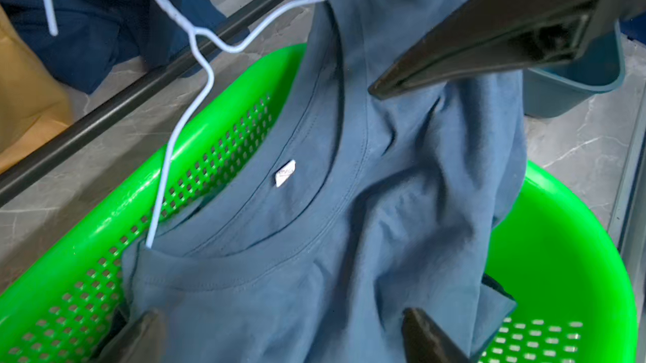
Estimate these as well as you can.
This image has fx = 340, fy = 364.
The green basket near (558,361) lies to the gripper's right.
Along the tool axis, the green basket near (558,361) sits beyond the tool tip by five centimetres.
The tool-frame vertical offset from the gripper line to the green basket near (558,361) comes out to ten centimetres down.
